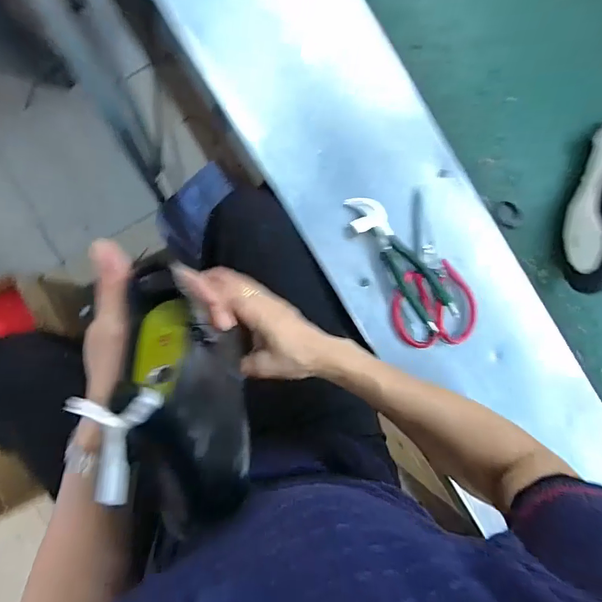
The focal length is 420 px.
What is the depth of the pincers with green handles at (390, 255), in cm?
53.0
